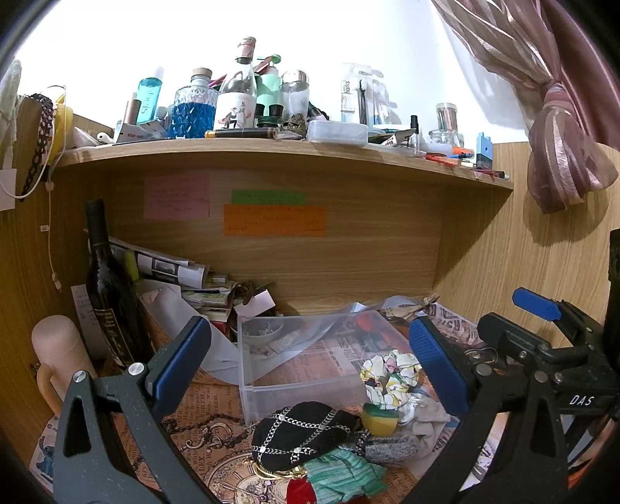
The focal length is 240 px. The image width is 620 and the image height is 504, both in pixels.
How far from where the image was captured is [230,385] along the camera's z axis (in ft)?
1.006

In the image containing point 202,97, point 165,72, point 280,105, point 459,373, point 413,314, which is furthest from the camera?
point 413,314

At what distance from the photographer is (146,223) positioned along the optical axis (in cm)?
40.2

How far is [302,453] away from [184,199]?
451 millimetres

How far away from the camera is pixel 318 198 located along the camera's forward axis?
1.551 feet

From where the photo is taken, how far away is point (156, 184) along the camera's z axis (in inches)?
15.32

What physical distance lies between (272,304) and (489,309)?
45.5 centimetres

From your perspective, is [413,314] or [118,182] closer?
[118,182]

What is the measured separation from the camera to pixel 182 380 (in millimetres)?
72

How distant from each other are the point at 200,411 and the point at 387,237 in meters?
0.502

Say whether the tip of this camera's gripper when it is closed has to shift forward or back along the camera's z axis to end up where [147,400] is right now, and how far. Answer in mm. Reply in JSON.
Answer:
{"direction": "back", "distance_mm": 78}

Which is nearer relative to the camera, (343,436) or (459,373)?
(459,373)

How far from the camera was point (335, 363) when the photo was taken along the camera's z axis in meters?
0.385

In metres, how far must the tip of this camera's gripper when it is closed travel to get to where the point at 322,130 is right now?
0.181

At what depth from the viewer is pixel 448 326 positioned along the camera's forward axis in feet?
1.639

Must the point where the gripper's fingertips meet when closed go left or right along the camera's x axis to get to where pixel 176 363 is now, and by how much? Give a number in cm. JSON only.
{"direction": "left", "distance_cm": 4.9}

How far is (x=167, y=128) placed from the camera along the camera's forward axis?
9.33 inches

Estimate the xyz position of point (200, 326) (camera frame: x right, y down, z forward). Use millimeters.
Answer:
(-48, 33, 94)

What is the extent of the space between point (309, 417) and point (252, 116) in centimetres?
36.5

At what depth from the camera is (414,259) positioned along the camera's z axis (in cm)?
56.0

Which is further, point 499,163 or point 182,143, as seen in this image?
point 499,163

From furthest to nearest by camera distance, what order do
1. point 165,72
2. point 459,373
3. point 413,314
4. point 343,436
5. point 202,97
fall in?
point 413,314, point 165,72, point 202,97, point 343,436, point 459,373

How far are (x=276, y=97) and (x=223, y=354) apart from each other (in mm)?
437

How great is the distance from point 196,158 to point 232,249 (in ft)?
0.743

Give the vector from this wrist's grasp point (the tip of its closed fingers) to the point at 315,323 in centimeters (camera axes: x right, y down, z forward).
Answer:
(1.0, 9.6, 28.7)

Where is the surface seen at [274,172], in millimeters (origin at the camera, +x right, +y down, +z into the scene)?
(-68, -151, 440)

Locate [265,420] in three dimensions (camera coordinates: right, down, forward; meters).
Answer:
(-0.052, 0.198, 0.223)
